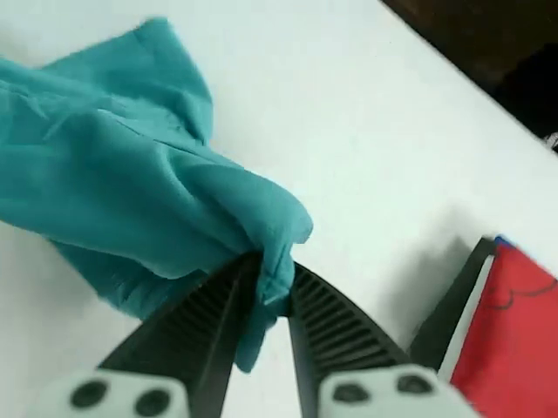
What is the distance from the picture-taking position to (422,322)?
1.113 ft

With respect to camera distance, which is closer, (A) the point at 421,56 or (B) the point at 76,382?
(B) the point at 76,382

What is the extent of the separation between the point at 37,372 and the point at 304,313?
0.880 feet

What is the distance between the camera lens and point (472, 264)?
1.077 feet

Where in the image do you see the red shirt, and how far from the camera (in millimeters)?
[514,331], 268 millimeters

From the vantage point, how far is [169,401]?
2.83 inches

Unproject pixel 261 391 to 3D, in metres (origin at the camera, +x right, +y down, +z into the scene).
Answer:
(-0.021, 0.141, 0.306)

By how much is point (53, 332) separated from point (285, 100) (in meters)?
0.26

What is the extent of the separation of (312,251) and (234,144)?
4.48 inches

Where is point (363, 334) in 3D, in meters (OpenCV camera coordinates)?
(0.018, 0.030, 0.095)

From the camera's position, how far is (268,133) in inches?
13.66

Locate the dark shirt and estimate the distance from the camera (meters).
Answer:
(453, 305), 0.316 meters

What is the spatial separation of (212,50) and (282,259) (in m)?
0.28

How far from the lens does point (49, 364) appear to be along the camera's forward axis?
283mm

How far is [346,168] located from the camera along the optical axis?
354mm

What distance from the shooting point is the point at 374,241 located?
0.34 m

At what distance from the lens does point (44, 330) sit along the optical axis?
286mm

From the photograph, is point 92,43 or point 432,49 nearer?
point 92,43

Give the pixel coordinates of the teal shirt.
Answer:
(114, 200)

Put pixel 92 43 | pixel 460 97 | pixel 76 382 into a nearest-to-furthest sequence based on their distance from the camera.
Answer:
1. pixel 76 382
2. pixel 92 43
3. pixel 460 97
